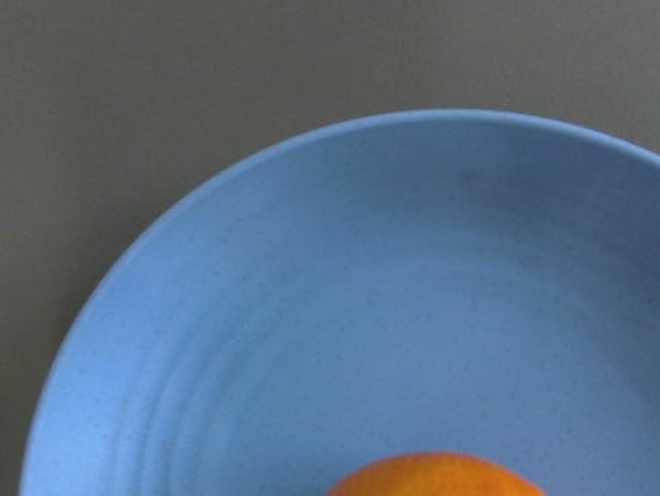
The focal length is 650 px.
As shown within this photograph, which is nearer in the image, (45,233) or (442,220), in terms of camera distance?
(442,220)

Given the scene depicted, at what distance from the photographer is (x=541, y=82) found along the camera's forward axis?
181 mm

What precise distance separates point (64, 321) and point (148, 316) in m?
0.049

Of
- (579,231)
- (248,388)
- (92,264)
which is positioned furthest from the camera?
(92,264)

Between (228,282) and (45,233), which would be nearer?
(228,282)

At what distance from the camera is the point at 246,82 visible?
20.2cm

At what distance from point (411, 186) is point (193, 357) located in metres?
0.078

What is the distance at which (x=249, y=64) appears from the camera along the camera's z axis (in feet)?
0.661

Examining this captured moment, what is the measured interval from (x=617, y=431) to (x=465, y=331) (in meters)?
0.049

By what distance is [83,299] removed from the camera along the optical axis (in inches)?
8.39

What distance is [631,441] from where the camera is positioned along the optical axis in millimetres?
171

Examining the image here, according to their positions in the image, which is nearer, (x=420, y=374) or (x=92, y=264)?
(x=420, y=374)

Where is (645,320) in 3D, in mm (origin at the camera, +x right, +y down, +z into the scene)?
(85, 19, 169)

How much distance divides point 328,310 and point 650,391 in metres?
0.092

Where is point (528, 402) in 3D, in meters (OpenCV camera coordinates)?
(0.055, 0.043, 0.177)

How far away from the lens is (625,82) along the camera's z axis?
176 mm

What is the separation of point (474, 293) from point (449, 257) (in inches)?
0.50

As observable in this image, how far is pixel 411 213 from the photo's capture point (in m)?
0.177

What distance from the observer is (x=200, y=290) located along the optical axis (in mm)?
183

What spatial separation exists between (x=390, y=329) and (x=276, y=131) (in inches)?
2.69

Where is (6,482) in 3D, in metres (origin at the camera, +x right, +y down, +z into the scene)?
(-0.105, 0.076, 0.218)

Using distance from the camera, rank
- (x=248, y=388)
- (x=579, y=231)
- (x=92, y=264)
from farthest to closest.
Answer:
(x=92, y=264)
(x=248, y=388)
(x=579, y=231)

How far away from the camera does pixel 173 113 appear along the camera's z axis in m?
0.207
